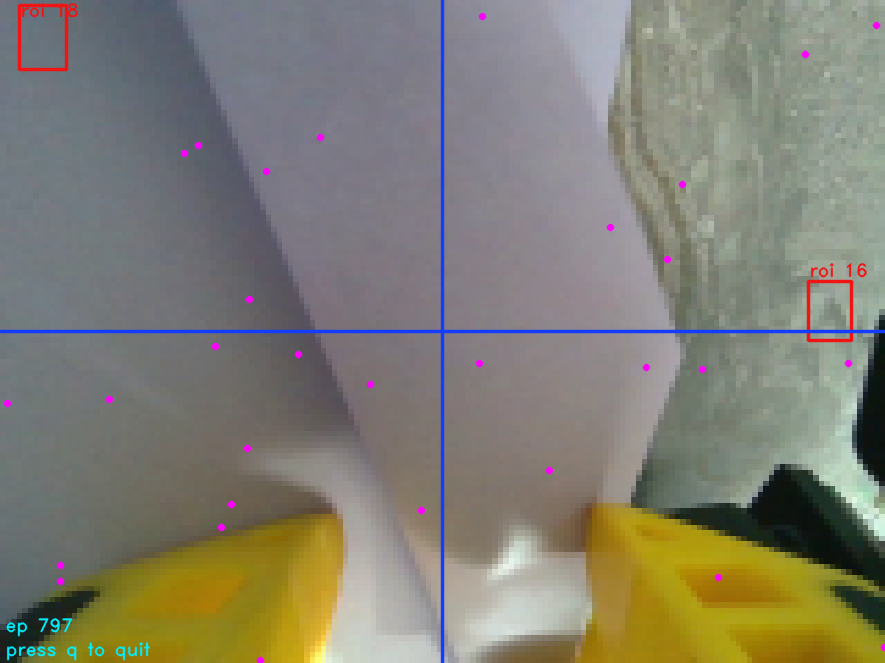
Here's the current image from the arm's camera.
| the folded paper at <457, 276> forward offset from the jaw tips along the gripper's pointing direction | 0.7 cm |
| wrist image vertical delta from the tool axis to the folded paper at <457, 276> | 4.4 cm up |
